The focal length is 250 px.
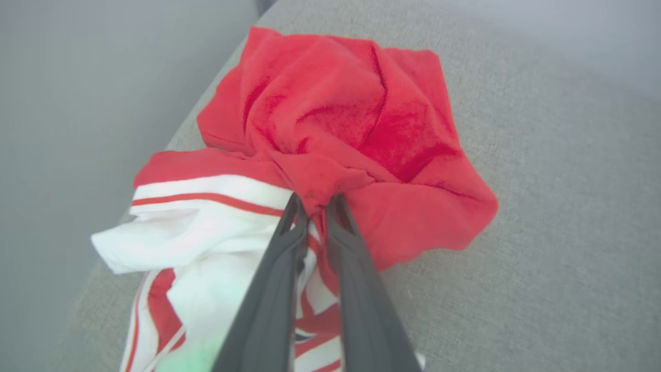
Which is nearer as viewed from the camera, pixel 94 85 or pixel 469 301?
pixel 469 301

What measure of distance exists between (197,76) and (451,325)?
0.46 meters

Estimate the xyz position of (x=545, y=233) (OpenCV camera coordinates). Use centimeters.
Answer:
(16.8, 4.3, 18.9)

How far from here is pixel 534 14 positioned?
0.33m

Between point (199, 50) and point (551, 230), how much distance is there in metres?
0.50

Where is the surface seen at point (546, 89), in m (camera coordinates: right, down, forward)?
(0.218, -0.090, 0.244)

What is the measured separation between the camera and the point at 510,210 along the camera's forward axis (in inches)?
7.69

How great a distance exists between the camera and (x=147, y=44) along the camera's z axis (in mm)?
323

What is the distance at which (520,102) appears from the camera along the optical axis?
0.771 feet

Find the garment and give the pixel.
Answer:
(351, 119)

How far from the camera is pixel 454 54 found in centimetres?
25.6

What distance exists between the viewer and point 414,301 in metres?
0.17

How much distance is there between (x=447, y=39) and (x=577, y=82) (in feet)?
0.47

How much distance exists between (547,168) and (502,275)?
104 millimetres

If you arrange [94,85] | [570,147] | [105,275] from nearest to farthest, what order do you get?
[105,275] → [570,147] → [94,85]

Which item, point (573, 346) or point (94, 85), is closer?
point (573, 346)

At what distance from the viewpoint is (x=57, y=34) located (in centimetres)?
23.0

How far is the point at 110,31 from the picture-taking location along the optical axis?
275 millimetres
